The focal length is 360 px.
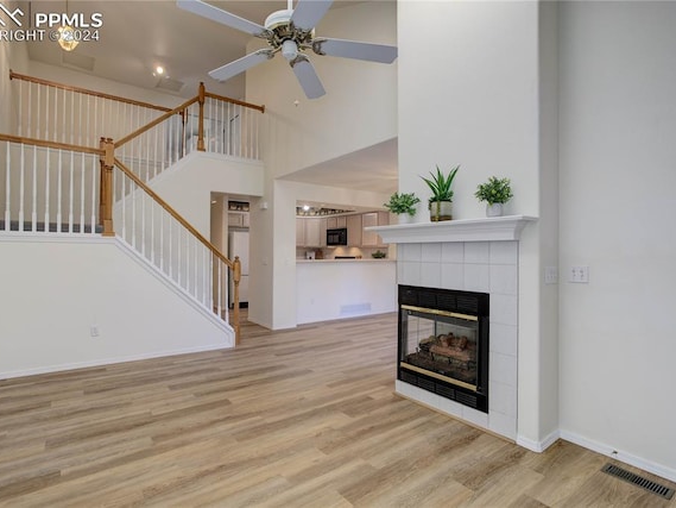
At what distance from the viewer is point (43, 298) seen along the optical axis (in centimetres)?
370

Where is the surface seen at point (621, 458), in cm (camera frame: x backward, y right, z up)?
(-225, 174, -125)

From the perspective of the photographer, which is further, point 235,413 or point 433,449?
point 235,413

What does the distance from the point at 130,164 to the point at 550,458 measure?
21.6ft

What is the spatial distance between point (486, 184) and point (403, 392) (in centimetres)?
189

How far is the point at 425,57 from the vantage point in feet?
10.1

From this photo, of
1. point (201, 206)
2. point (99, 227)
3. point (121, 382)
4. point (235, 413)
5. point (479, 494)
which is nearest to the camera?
point (479, 494)

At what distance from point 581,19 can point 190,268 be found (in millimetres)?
5089

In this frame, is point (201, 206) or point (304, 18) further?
point (201, 206)

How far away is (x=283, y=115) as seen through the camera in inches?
227

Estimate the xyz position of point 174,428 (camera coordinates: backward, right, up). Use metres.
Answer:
(-2.58, -1.17, -1.25)

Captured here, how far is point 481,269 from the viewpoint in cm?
269

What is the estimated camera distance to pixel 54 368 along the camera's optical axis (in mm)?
3750

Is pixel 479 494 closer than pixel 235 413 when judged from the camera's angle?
Yes

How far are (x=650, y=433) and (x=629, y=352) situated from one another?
1.52 ft

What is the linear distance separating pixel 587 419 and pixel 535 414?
38cm

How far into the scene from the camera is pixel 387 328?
237 inches

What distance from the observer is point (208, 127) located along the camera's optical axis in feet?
21.8

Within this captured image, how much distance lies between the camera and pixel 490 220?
8.01 feet

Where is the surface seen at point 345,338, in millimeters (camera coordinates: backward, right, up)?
(-5338, 102, -1239)

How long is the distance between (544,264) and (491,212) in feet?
1.58

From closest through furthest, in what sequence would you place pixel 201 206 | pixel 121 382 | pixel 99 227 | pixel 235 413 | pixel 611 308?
pixel 611 308 → pixel 235 413 → pixel 121 382 → pixel 99 227 → pixel 201 206

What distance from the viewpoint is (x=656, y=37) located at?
7.00ft
